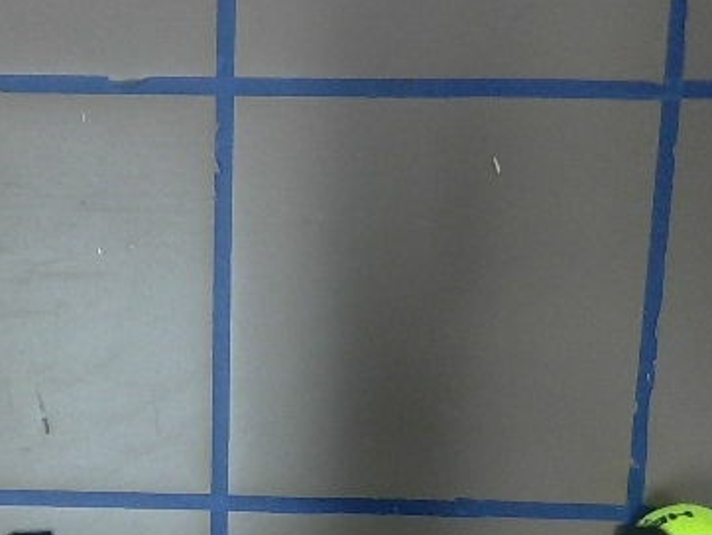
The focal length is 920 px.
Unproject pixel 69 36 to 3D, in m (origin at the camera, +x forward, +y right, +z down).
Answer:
(0.489, -0.153, -0.124)

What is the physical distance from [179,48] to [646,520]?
1.186 feet

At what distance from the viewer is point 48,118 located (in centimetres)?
49.3

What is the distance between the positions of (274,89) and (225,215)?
2.85 inches

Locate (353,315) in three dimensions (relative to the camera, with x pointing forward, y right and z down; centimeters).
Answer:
(51.4, -0.2, 2.7)

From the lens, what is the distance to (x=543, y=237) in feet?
1.69

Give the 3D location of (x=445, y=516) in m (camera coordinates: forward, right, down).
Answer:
(0.530, 0.051, 0.143)

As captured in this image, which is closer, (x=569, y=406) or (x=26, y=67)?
(x=26, y=67)

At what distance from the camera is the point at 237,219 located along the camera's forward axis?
0.51 m

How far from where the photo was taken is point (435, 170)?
1.670 ft

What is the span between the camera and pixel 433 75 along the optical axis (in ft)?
1.65

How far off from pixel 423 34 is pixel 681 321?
0.21m

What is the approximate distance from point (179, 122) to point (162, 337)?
119 mm

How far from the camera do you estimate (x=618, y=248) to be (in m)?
0.52

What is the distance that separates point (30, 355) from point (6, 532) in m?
0.11

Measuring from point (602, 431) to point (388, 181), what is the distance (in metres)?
0.19

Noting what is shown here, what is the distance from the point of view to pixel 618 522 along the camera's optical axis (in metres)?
0.54

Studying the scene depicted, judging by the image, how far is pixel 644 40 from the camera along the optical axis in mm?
509

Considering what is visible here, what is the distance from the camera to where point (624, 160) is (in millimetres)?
515
